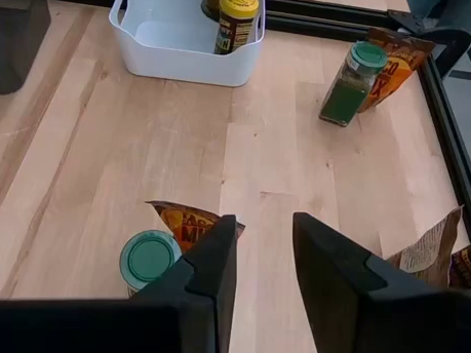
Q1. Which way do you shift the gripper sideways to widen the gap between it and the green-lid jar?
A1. right

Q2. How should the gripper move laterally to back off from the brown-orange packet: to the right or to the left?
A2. right

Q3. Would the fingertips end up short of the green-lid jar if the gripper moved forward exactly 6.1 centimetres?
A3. yes

